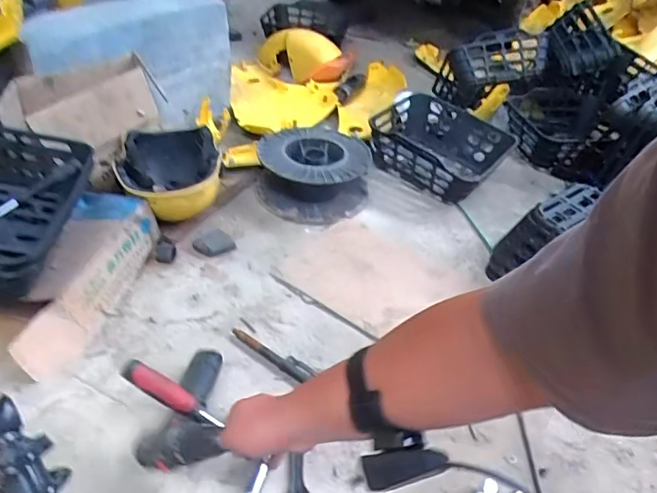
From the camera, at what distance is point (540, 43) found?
156.3cm

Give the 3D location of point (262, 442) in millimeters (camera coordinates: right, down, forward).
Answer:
(-63, 187, 491)

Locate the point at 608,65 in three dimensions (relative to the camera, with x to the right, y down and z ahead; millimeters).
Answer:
(829, -537, 1525)

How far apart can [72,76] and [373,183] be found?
0.689 metres

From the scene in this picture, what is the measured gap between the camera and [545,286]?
0.307 meters

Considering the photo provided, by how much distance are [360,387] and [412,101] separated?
3.562ft

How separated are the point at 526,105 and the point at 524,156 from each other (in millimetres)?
217

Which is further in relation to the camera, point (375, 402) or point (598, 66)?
point (598, 66)

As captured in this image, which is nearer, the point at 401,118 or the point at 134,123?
the point at 134,123

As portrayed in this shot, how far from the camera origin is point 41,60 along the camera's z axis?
103.2 cm

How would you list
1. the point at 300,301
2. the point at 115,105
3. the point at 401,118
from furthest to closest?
the point at 401,118 → the point at 115,105 → the point at 300,301

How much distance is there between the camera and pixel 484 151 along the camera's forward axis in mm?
1409

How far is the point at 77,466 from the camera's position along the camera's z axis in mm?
679

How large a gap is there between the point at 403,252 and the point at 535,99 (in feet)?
2.637

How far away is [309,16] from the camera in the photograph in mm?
2124

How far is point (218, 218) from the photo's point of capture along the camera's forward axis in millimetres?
1118

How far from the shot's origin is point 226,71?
1474mm

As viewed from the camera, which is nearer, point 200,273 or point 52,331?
point 52,331

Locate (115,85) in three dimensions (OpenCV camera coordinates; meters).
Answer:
(-0.441, -0.334, 1.066)

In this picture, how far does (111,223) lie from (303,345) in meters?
0.402

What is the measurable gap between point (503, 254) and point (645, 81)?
2.312ft

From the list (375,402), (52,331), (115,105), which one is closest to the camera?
(375,402)

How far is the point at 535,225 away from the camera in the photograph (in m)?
0.983
